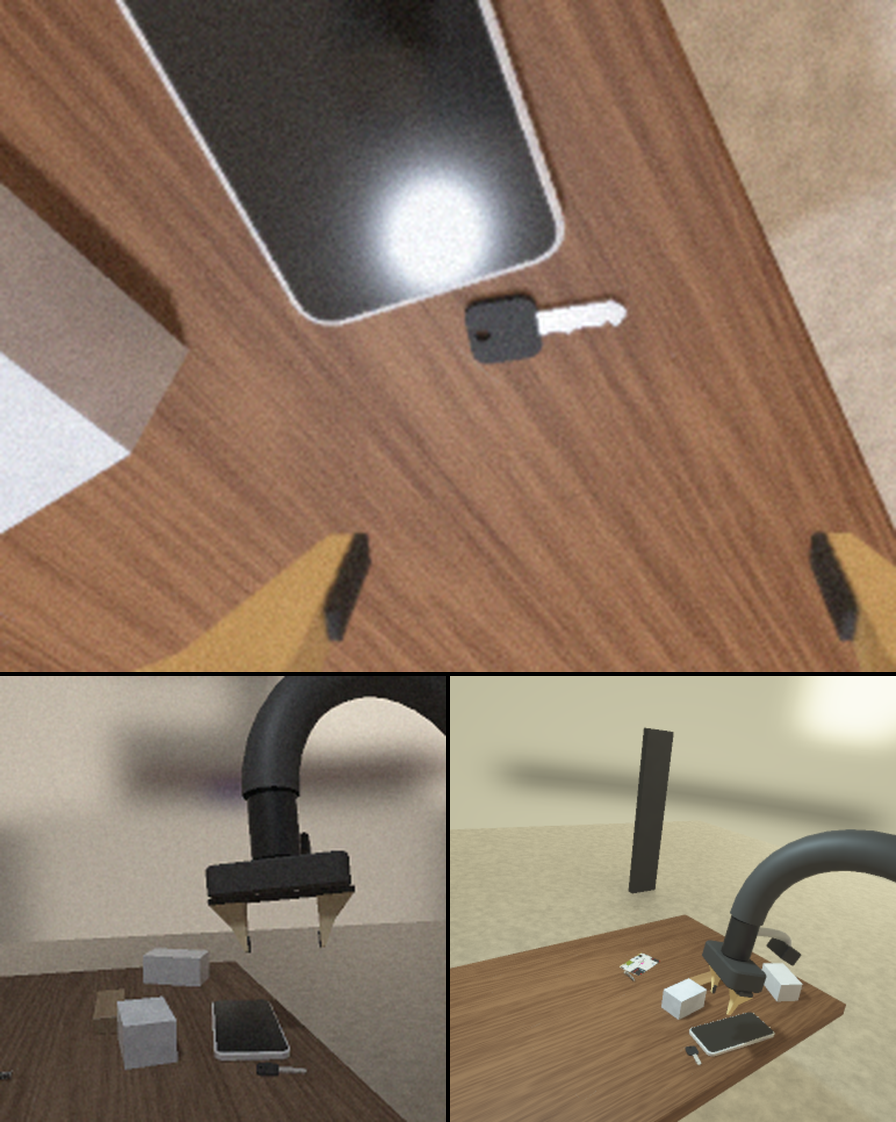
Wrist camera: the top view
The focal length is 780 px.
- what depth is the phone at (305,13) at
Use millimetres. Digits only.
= 162
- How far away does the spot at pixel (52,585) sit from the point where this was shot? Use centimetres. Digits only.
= 27.3
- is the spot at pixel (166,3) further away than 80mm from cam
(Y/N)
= Y
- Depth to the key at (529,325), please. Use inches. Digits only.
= 8.2
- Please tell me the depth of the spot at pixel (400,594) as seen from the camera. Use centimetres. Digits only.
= 27.4
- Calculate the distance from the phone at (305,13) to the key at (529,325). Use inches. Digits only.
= 3.7
